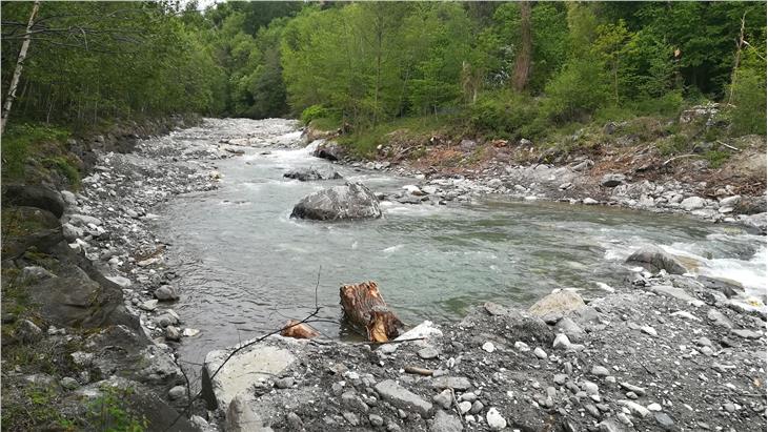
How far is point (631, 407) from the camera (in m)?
5.086
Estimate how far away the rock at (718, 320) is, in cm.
739.5
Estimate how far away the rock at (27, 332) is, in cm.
497.3
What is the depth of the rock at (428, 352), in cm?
588.3
